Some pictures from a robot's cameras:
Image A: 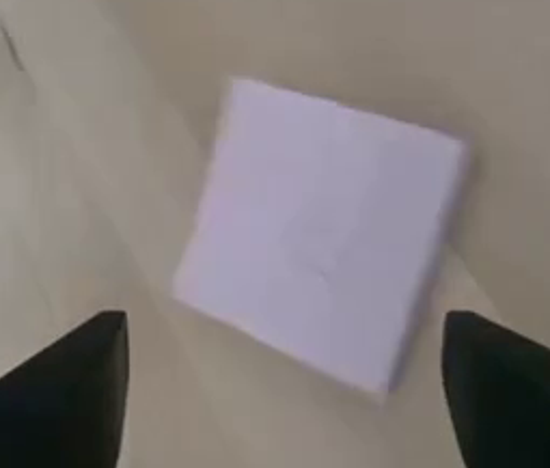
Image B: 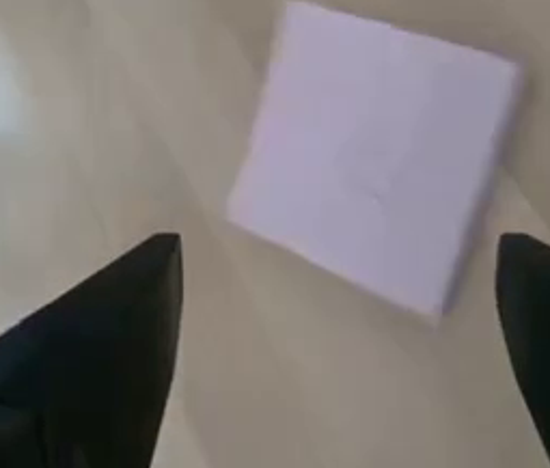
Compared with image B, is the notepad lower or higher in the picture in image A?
Lower.

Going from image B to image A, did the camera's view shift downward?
No.

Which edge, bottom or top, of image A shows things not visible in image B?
Top.

